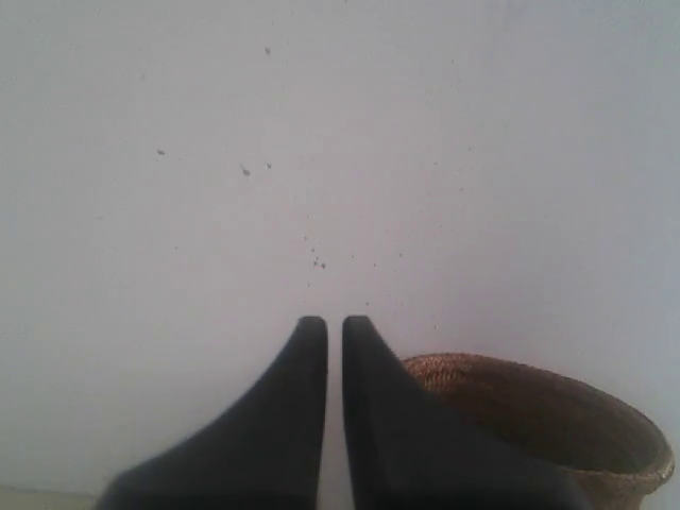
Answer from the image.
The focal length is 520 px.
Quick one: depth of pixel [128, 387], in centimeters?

Estimated at 61.6 centimeters.

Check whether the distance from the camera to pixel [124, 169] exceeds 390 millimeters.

yes

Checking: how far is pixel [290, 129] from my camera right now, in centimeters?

I'd estimate 59.2 centimeters.

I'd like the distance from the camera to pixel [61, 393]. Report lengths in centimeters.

It's about 61.0 centimeters away.

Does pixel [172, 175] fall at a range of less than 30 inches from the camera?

yes

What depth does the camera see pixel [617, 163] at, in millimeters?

The depth is 623 millimeters.

